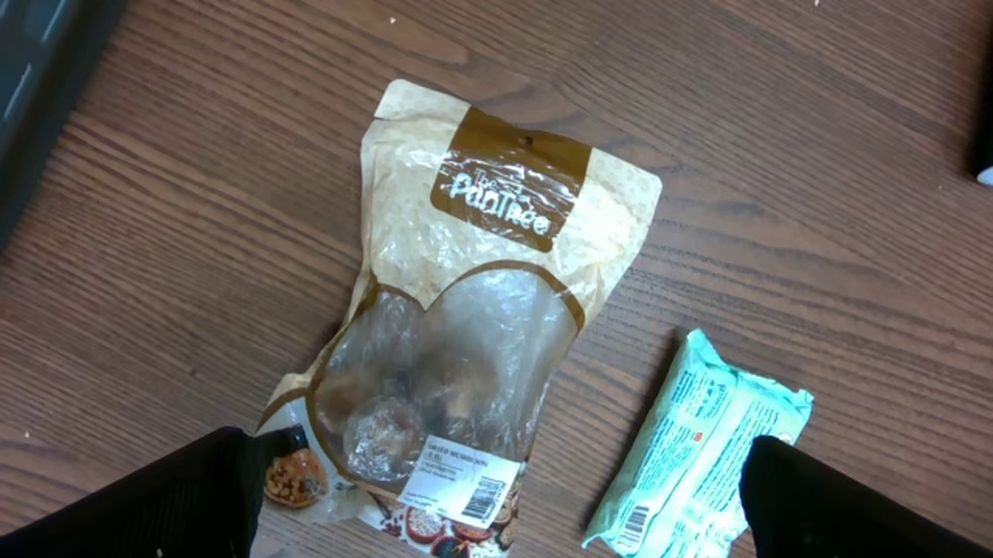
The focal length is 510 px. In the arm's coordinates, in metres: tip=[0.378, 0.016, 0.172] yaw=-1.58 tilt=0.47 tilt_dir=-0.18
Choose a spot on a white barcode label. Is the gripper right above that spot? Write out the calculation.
White barcode label: pixel (460, 481)
Going straight down, the gripper lands at: (468, 352)
Gap right in the image ≈ -0.004 m
Gap up in the image ≈ -0.059 m
Image right, in the arm's axes = (cos(yaw), sin(yaw)) = (cos(-1.58), sin(-1.58)) = (-0.009, -1.000)
Image up, in the arm's axes = (-sin(yaw), cos(yaw)) = (1.000, -0.009)
Move = gap right × image right + gap up × image up = -0.004 × (-0.009, -1.000) + (-0.059) × (1.000, -0.009) = (-0.059, 0.005) m
Target = tip + move = (0.378, 0.016) + (-0.059, 0.005) = (0.319, 0.021) m
Length of the move = √((-0.059)² + 0.005²) = 0.059 m
Lined up (within 0.02 m)? 0.059 ≥ 0.02, so no
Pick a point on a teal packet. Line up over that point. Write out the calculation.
Teal packet: pixel (671, 513)
Going straight down, the gripper lands at: (468, 352)
Gap right in the image ≈ 0.106 m
Gap up in the image ≈ -0.086 m
Image right, in the arm's axes = (cos(yaw), sin(yaw)) = (cos(-1.58), sin(-1.58)) = (-0.009, -1.000)
Image up, in the arm's axes = (-sin(yaw), cos(yaw)) = (1.000, -0.009)
Move = gap right × image right + gap up × image up = 0.106 × (-0.009, -1.000) + (-0.086) × (1.000, -0.009) = (-0.087, -0.105) m
Target = tip + move = (0.378, 0.016) + (-0.087, -0.105) = (0.291, -0.089) m
Length of the move = √((-0.087)² + (-0.105)²) = 0.136 m
Lined up before the move (within 0.02 m)? 0.136 ≥ 0.02, so no
